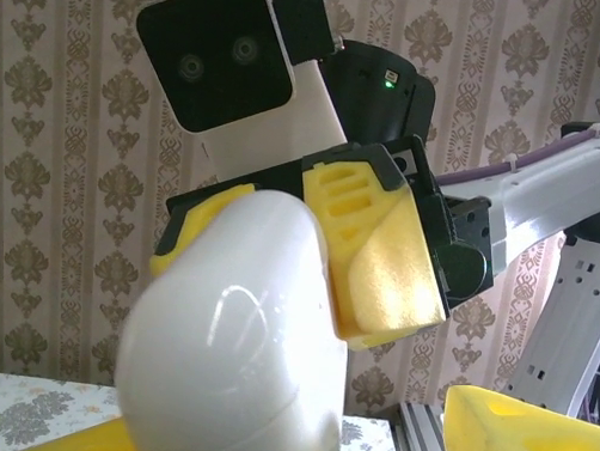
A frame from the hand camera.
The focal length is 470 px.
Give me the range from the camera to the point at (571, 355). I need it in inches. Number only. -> 15.1
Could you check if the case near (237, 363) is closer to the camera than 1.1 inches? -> no
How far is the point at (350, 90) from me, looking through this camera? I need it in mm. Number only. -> 225
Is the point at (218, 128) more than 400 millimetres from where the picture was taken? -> no
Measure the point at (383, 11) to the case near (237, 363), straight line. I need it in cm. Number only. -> 69.3
